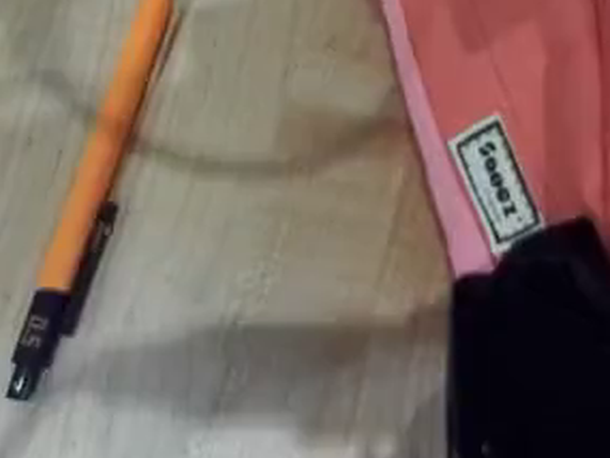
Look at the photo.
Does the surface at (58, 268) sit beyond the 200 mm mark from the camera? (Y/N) Y
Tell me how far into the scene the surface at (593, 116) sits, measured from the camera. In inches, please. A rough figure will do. 7
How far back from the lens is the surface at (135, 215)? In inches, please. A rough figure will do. 11
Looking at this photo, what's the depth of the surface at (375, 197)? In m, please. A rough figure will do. 0.26
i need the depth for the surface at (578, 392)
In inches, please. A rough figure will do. 5
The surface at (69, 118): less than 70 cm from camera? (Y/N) Y
